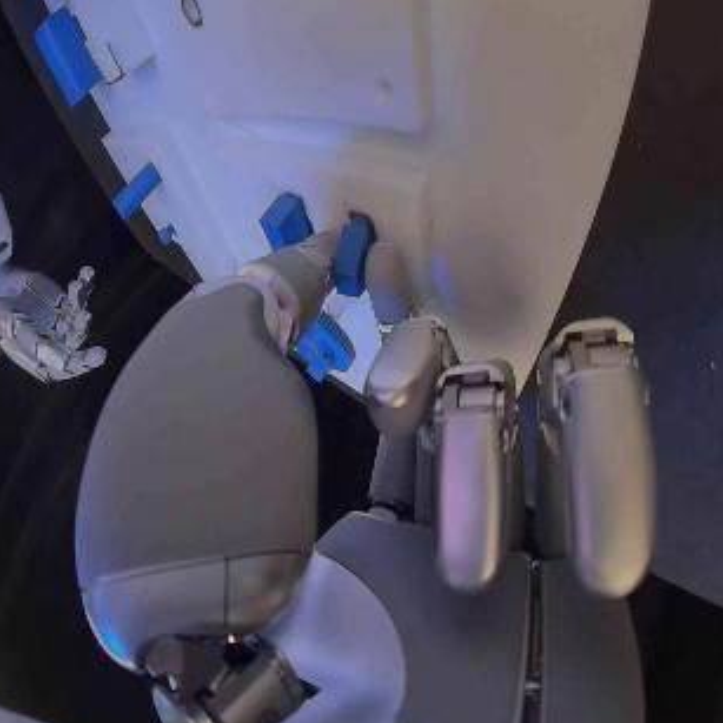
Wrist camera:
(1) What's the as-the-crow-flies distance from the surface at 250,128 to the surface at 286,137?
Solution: ~0.023 m.
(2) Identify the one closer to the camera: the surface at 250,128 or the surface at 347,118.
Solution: The surface at 347,118.
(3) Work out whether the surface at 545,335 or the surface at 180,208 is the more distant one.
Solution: The surface at 180,208.
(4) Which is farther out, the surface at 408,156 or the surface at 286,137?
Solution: The surface at 286,137.
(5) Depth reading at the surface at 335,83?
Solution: ~0.077 m.
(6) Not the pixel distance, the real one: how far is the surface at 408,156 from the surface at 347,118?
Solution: ~0.021 m.
